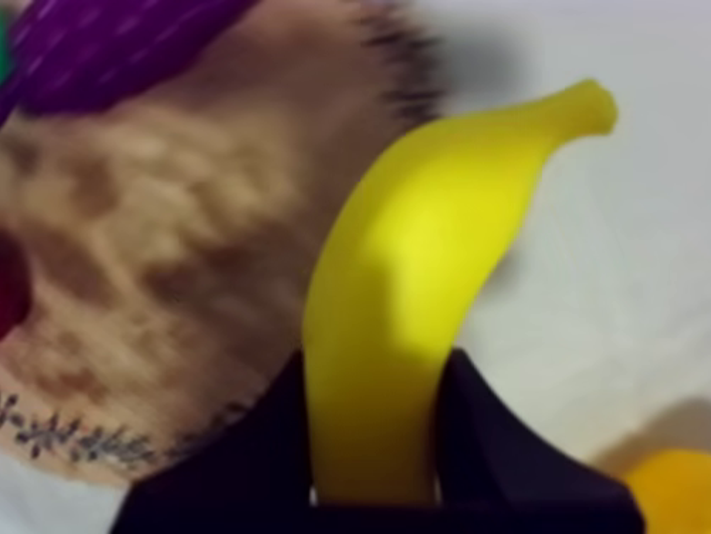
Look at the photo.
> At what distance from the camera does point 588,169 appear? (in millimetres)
263 mm
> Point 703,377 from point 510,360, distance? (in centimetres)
14.5 cm
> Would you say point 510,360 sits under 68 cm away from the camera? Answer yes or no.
yes
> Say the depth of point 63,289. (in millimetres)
235 mm
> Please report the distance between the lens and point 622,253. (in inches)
10.8 in
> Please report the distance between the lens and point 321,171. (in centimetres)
24.1 cm
